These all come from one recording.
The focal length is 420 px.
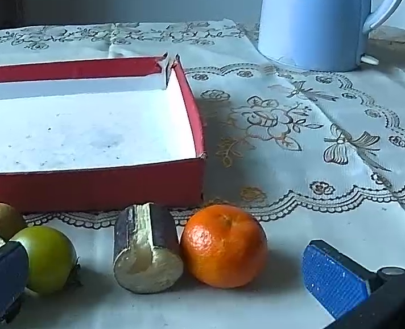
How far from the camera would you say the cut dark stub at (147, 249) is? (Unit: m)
0.196 meters.
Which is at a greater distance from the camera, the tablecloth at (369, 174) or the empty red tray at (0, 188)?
The tablecloth.
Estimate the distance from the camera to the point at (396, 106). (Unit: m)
0.432 meters.
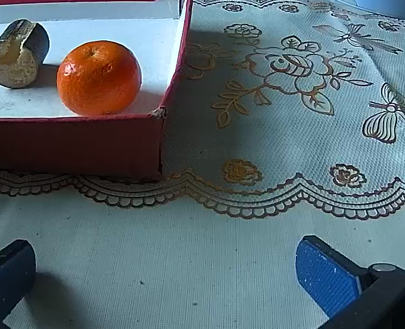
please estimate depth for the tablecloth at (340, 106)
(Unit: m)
0.246 meters.
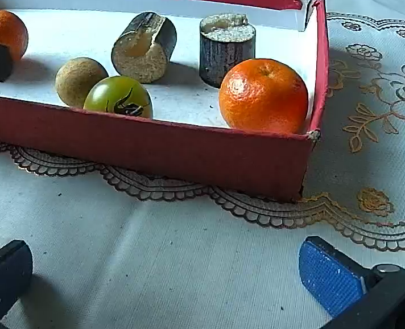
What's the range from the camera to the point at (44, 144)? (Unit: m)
0.192 meters.
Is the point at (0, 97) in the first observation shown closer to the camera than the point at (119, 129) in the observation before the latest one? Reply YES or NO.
NO.
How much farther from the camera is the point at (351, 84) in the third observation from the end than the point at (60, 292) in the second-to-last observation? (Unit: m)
0.342 meters.
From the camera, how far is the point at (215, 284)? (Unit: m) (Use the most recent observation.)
0.152 meters.
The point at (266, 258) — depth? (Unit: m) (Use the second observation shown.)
0.161 meters.
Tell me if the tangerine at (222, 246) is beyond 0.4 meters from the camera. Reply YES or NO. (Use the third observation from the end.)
NO.
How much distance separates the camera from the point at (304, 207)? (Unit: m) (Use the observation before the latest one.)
0.183 meters.
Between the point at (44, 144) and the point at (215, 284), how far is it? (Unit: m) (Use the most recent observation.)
0.103 meters.
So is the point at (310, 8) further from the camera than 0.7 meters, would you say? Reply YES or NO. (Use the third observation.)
NO.
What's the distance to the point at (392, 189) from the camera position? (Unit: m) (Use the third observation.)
0.193 meters.
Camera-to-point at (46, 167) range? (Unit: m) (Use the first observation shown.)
0.295 meters.
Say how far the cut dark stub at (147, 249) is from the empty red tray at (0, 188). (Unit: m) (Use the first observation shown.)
0.104 meters.
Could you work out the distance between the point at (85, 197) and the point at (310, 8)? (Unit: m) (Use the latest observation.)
0.219 meters.
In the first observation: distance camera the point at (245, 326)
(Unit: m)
0.192 meters.
